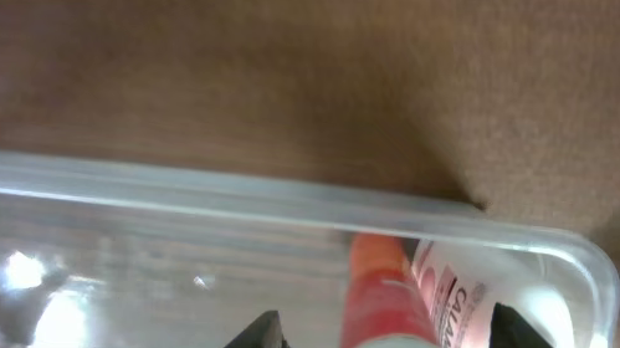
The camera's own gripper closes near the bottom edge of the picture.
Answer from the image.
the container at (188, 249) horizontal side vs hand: Left.
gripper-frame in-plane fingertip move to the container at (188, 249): 10.2 cm to the left and 5.4 cm down.
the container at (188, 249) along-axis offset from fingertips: 11.6 cm.
